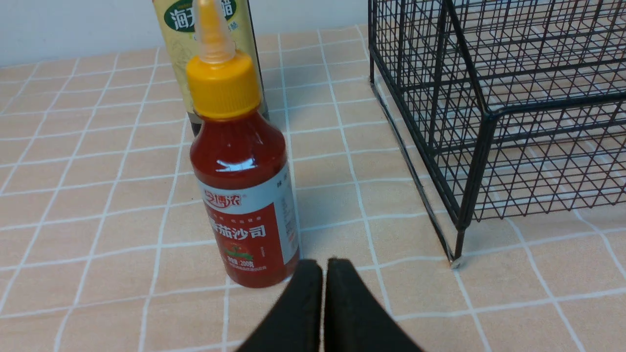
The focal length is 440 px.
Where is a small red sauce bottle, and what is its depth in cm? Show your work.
Pixel: (237, 155)
Endpoints: (190, 149), (282, 135)
Span in pixels = sqrt((282 - 190)^2 + (149 - 135)^2) = 93 px
Actual span ≈ 4.5 cm
Distance from the camera = focal length * actual span / span in pixels = 440 * 4.5 / 93 = 21.3 cm
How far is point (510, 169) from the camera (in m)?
0.343
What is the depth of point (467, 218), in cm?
25.5
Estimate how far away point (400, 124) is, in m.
0.393
